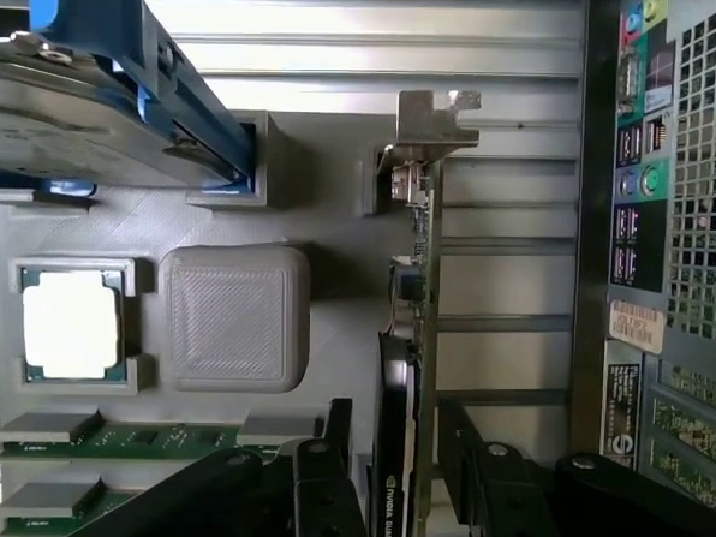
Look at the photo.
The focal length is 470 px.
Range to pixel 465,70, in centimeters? ~23.4 centimeters
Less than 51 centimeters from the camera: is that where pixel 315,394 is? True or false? true
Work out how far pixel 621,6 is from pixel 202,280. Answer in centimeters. ~22.8 centimeters
